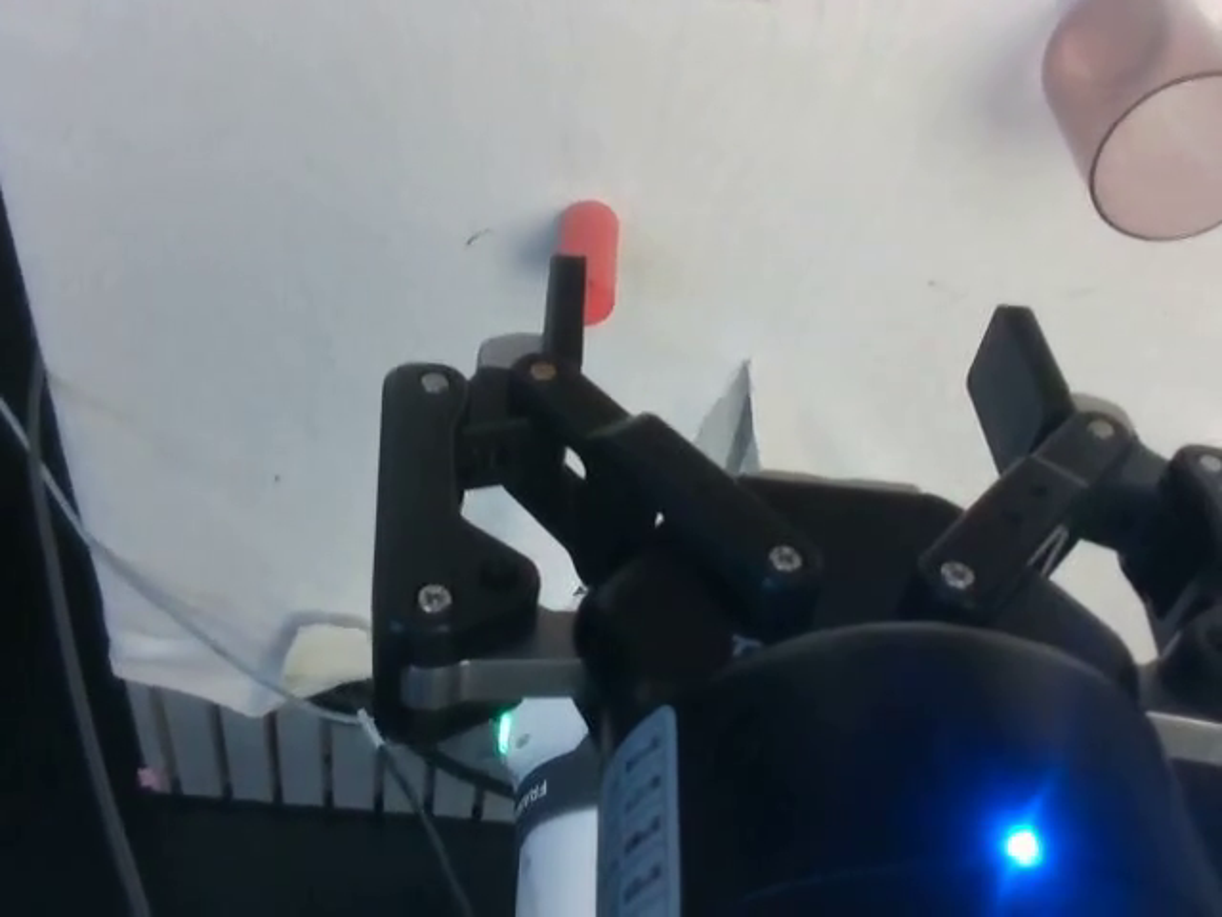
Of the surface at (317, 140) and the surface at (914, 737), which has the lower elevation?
surface at (317, 140)
